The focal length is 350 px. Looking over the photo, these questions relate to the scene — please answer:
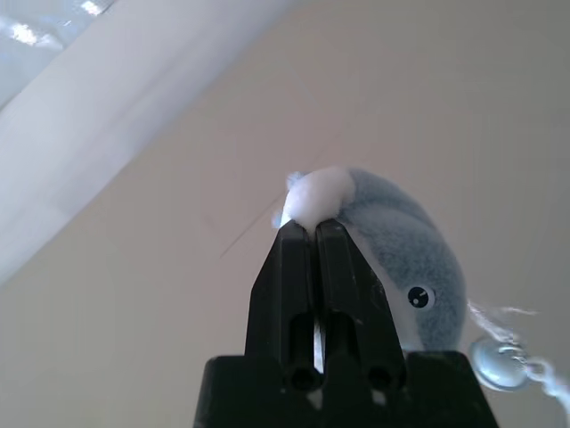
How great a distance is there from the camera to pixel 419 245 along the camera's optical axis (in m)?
0.114

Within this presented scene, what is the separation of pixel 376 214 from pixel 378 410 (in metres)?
0.074

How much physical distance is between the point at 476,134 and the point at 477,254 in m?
0.127

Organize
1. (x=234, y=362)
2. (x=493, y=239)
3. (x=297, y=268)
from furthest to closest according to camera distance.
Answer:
(x=493, y=239)
(x=297, y=268)
(x=234, y=362)

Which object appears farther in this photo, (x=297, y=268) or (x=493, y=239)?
(x=493, y=239)

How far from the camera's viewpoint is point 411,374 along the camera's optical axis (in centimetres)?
6.1

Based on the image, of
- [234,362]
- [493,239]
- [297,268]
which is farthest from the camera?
[493,239]

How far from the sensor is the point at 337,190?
0.122 metres

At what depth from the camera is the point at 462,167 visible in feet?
0.976

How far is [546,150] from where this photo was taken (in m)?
0.264

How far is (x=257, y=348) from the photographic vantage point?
73mm

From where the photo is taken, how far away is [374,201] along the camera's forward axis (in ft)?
0.409

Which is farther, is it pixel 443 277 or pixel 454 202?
pixel 454 202

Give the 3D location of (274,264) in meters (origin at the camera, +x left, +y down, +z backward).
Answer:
(0.003, 0.013, -0.098)

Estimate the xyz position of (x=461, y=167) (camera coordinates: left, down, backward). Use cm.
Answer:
(-14.9, -4.1, -29.8)

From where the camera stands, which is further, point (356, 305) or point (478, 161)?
point (478, 161)

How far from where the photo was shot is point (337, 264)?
9.3cm

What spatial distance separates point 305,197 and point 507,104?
0.945 feet

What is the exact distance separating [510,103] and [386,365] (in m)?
0.333

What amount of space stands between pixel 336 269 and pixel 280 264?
15 mm

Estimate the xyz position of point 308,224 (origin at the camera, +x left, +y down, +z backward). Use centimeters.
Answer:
(-0.8, 0.3, -11.8)

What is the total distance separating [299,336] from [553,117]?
31.0cm

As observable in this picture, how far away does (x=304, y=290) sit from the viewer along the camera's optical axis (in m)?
0.085
